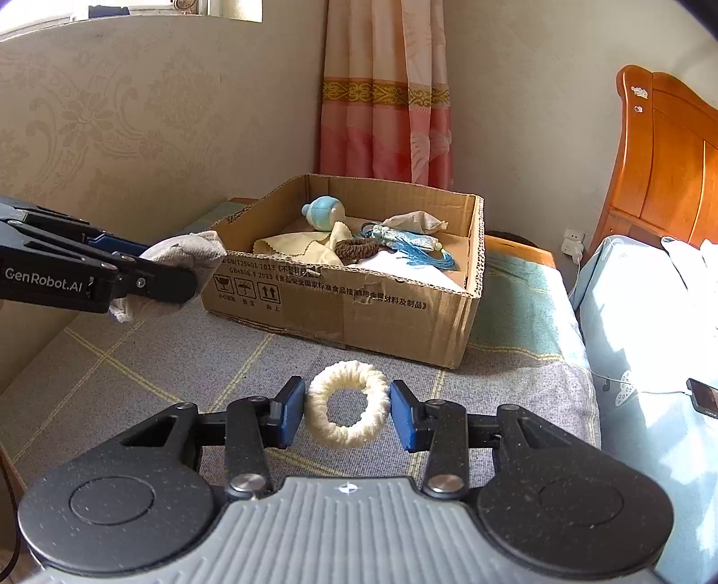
the pink curtain at x=386, y=90 to the box at x=341, y=310 dist: 71 centimetres.
the grey-and-green checked blanket at x=135, y=369 depth estimate: 26 centimetres.
the box at x=341, y=310 distance from viewpoint: 26 centimetres.
the surface at x=270, y=250–the grey-and-green checked blanket at x=135, y=369 distance: 20 centimetres.
straight-line distance the surface at x=425, y=546 to the surface at x=431, y=289: 19 centimetres.
camera-to-surface at x=166, y=75 distance: 35 centimetres.
depth at the surface at x=546, y=434: 7 centimetres.
